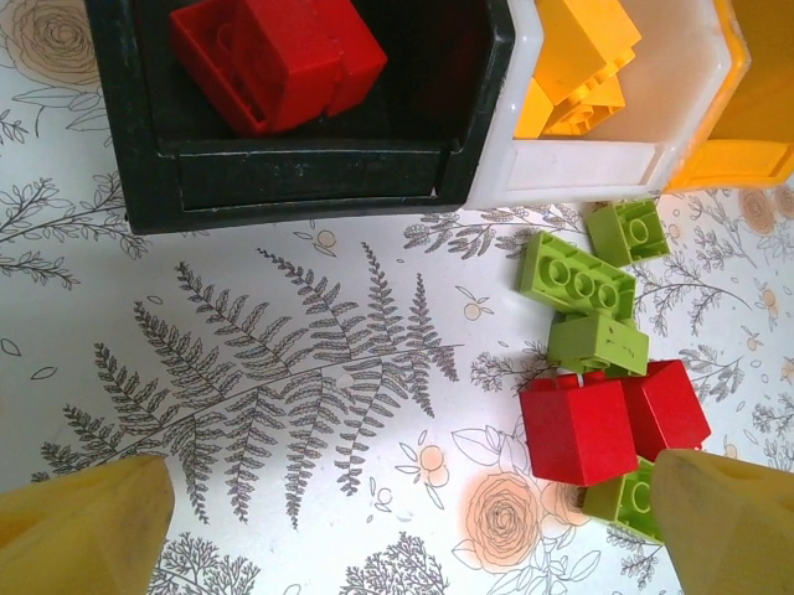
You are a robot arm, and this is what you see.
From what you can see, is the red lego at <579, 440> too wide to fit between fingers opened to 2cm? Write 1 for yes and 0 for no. 1
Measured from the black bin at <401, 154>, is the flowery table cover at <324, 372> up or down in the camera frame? down
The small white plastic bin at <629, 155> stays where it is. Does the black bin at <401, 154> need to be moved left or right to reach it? right
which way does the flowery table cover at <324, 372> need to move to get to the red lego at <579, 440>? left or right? right
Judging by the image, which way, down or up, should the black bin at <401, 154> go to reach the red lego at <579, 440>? down
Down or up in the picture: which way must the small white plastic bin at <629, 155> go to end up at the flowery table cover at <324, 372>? down
